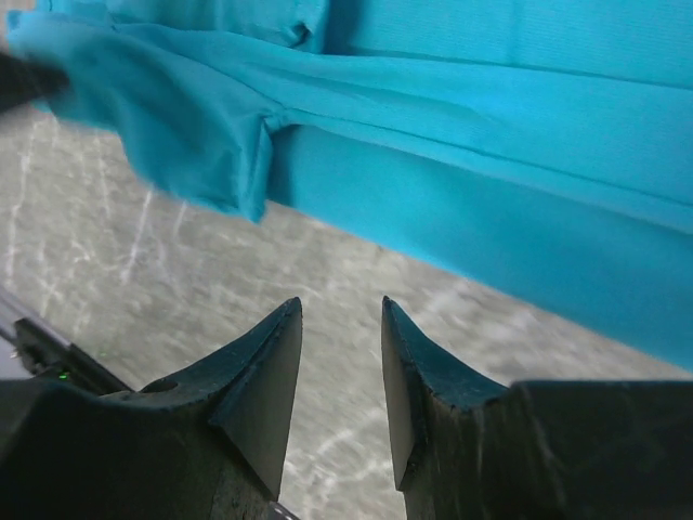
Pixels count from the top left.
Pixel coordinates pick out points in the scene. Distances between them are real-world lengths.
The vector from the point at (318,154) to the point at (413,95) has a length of 52 mm.
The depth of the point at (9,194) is 383 mm.
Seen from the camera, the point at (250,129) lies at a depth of 197 mm.
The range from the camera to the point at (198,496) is 64 mm.
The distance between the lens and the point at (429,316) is 211 mm.
